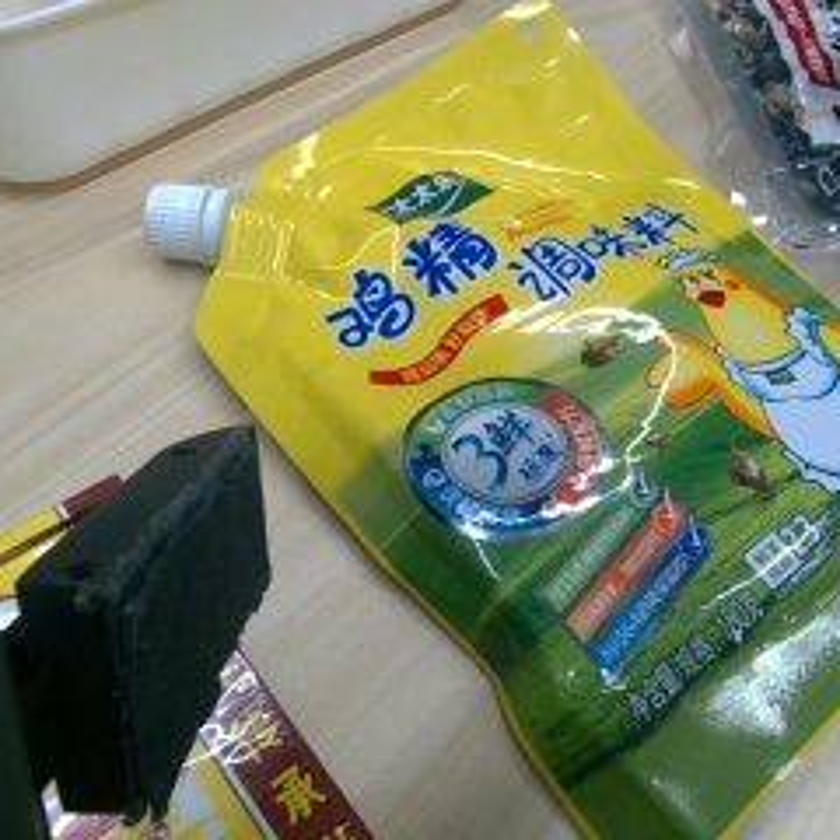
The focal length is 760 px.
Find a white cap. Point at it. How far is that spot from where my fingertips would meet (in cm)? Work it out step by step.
Where the fingertips would meet: at (554, 470), depth: about 11.4 cm
White cap: at (183, 204), depth: about 19.7 cm
Ahead = object depth - fingertip depth = 19.7 - 11.4 = 8.3 cm
Right of the fingertips: about -8.9 cm
Down from the fingertips: about -6.4 cm
Total distance = sqrt(ahead^2 + right^2 + down^2) = sqrt(8.3^2 + (-8.9)^2 + (-6.4)^2) = 13.7 cm
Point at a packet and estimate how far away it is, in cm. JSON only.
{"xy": [565, 390], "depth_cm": 16.9}
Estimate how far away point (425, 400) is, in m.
0.169
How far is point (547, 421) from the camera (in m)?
0.164
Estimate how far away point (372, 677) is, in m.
0.147
